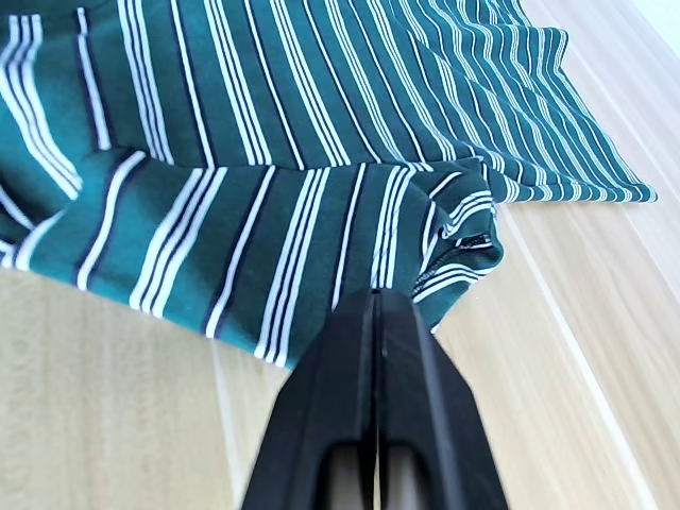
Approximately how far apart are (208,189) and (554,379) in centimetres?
18.9

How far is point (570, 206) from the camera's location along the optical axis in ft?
0.801

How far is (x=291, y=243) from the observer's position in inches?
5.01

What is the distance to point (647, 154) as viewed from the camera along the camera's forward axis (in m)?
0.355

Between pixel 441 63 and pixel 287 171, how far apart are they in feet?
0.619

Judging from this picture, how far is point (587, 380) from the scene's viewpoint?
0.589ft

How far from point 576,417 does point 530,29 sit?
0.366 metres

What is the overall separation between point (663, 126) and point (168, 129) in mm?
601

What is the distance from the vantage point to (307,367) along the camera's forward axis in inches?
2.58

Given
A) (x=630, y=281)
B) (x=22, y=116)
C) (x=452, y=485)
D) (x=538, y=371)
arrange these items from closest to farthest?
1. (x=452, y=485)
2. (x=22, y=116)
3. (x=538, y=371)
4. (x=630, y=281)

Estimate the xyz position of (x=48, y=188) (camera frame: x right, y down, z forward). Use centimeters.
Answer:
(-9.1, -2.6, 9.8)

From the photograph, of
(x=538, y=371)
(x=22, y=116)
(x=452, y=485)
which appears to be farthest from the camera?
(x=538, y=371)

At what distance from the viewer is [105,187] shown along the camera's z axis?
0.098 metres

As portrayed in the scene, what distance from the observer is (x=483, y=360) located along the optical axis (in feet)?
0.511

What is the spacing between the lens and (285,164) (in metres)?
0.149

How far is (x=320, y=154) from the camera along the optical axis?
0.162 m

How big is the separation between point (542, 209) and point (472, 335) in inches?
5.05

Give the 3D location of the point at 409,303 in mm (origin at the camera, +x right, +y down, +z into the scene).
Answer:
(16, 7, 79)

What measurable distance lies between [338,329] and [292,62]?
0.589 ft

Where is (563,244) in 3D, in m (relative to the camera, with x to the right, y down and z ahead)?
(0.149, -0.020, 0.222)

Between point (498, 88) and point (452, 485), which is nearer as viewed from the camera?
point (452, 485)

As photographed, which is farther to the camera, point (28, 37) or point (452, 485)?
point (28, 37)

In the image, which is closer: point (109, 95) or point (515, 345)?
point (109, 95)
